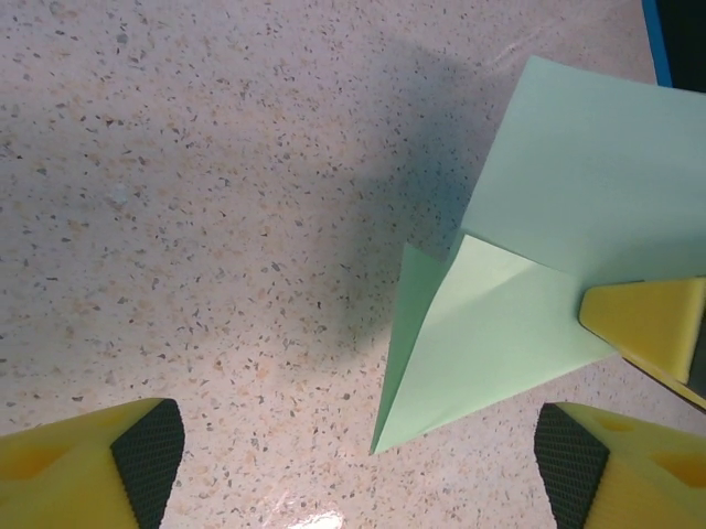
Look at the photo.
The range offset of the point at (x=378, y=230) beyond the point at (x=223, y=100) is 43 mm.
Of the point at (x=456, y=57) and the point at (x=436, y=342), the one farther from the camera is the point at (x=456, y=57).
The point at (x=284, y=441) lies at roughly 194 mm from the camera.
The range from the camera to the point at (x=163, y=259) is 177 mm.
